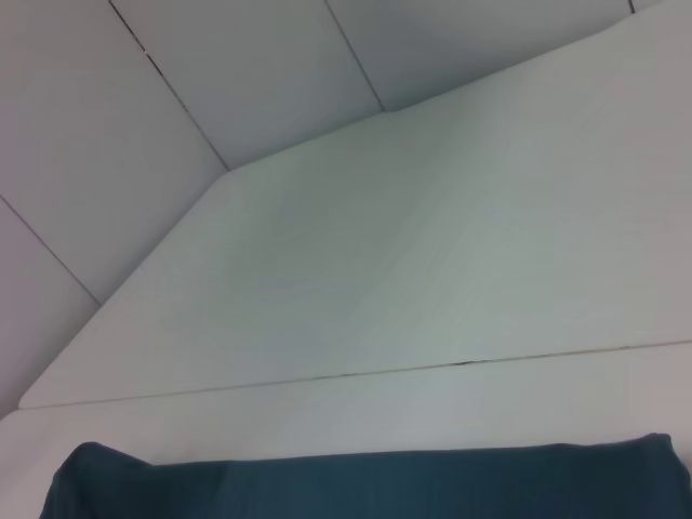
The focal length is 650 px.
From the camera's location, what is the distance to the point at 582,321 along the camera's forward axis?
453mm

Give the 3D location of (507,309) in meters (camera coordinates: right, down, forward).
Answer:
(0.120, 0.036, 0.506)

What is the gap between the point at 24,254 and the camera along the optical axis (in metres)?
1.00

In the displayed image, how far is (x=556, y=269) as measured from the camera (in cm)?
51.4

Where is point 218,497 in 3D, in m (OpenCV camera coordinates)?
(-0.103, 0.182, 0.510)

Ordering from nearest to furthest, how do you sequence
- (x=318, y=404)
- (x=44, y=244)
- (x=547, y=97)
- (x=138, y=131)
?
1. (x=318, y=404)
2. (x=547, y=97)
3. (x=44, y=244)
4. (x=138, y=131)

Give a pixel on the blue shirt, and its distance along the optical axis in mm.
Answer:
(357, 484), 442 mm

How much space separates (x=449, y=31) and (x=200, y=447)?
66.9 cm

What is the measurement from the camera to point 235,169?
1.29m

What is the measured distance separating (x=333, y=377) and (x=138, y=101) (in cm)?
81.1

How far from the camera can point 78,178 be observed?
1.07 m

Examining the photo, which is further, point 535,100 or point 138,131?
point 138,131

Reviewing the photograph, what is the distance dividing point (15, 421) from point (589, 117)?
794 mm

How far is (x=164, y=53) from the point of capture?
45.88 inches

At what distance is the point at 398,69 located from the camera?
100.9cm

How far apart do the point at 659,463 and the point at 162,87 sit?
43.20 inches

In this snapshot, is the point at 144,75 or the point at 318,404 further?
the point at 144,75

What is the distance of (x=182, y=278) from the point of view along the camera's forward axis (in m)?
0.96
